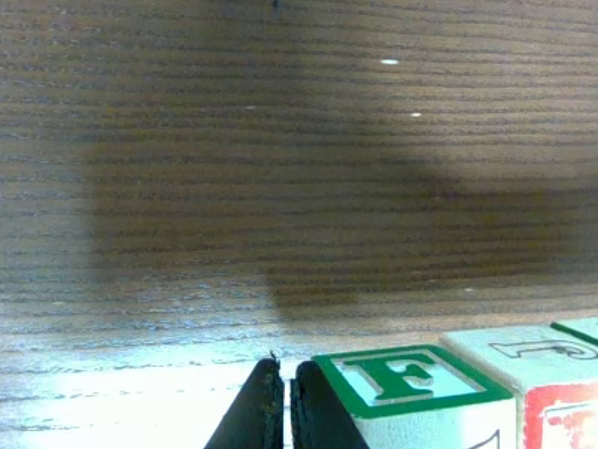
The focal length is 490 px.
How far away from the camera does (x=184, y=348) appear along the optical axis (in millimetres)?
134

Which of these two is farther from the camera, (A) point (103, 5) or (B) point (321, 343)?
(B) point (321, 343)

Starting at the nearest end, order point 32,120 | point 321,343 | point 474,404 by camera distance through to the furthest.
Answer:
point 474,404 < point 32,120 < point 321,343

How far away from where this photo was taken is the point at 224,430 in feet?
0.216

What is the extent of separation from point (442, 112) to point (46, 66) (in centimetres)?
11.2

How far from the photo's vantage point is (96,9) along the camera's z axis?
0.123 m

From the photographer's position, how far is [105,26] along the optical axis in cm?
12.4

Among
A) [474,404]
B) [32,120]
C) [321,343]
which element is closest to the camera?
[474,404]

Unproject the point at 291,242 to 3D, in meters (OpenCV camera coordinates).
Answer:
(-0.002, 0.005, 0.140)

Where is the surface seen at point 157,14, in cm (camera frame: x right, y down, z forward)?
(-3.8, -5.6, 12.7)

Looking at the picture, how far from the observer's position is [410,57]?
5.70 inches

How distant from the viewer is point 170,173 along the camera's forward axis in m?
0.130

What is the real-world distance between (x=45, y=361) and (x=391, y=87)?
0.403 ft

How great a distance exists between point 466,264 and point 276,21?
3.67 inches

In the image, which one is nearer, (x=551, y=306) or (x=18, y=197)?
(x=18, y=197)

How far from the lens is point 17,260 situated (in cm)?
12.3

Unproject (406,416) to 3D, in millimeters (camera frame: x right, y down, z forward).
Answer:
(18, 32, 81)

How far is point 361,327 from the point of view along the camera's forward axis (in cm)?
14.7

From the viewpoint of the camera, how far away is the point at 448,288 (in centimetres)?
15.3

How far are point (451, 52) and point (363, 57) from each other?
29 millimetres

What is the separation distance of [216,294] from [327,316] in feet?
0.109

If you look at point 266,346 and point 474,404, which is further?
point 266,346
